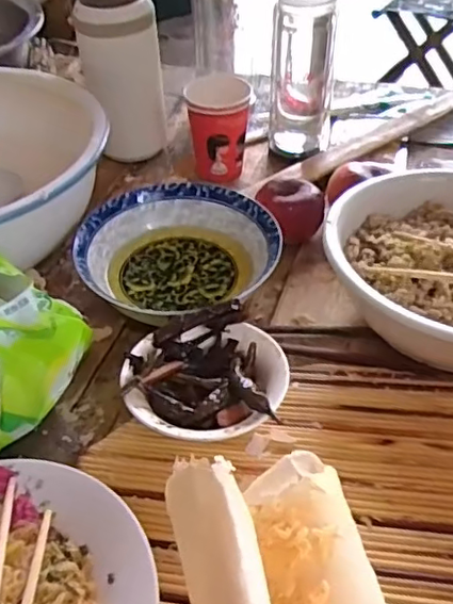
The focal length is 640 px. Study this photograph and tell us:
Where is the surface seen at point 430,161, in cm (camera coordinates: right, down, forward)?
(22.8, -15.8, 73.3)

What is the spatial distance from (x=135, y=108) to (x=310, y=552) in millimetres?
566

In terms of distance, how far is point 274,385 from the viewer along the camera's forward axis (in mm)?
431

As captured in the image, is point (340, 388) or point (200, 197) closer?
point (340, 388)

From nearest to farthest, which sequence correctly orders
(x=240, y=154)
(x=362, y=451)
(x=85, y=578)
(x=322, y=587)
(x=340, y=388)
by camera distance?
(x=322, y=587) → (x=85, y=578) → (x=362, y=451) → (x=340, y=388) → (x=240, y=154)

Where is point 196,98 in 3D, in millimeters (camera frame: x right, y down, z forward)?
(-31, -210, 666)

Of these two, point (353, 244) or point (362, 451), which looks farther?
point (353, 244)

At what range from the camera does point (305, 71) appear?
0.645 m

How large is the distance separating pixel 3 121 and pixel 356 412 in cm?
47.4

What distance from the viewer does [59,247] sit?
623 mm

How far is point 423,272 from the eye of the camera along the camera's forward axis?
0.494 meters

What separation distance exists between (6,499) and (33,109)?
42.8 cm

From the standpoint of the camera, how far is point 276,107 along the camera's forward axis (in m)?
0.714

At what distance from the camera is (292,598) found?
0.889 ft

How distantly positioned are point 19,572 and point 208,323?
208 millimetres

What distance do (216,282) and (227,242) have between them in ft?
0.197

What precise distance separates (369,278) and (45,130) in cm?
37.5

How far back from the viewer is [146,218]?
2.044 ft

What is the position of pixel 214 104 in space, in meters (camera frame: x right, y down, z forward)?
(-0.012, -0.203, 0.667)

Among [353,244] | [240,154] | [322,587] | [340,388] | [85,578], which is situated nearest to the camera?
[322,587]

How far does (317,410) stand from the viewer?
1.524 feet

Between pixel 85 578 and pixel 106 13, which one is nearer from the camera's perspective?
pixel 85 578

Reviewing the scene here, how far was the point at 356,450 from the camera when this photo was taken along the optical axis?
0.436 metres
